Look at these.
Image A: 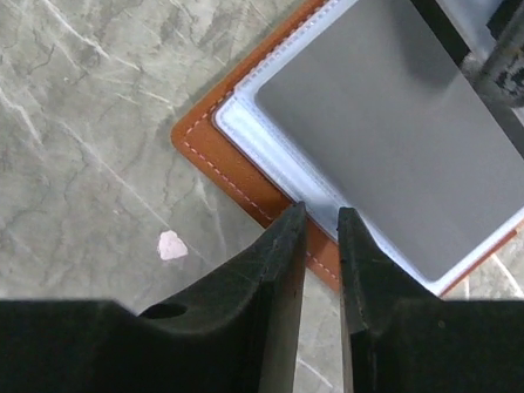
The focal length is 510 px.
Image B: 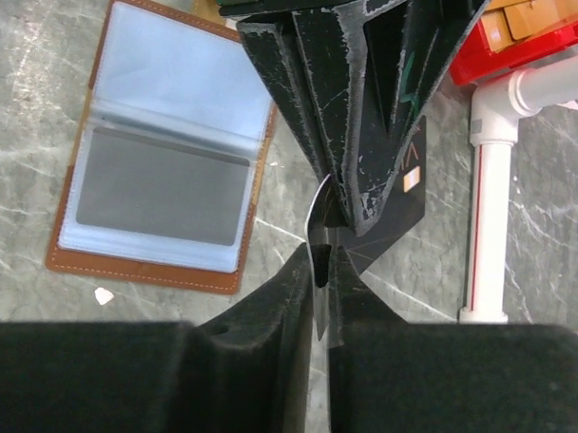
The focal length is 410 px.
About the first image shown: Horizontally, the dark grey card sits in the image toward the right.
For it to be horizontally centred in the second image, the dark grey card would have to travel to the right.
